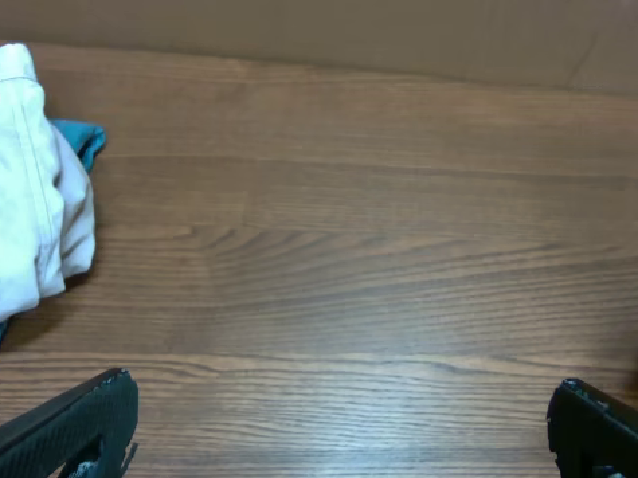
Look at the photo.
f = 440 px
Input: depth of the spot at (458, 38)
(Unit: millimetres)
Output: 520mm
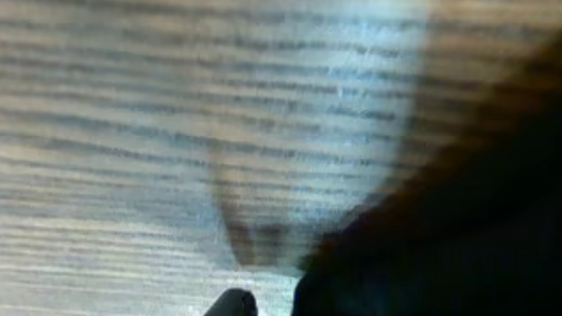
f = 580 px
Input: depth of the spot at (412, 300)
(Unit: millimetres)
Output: 86mm
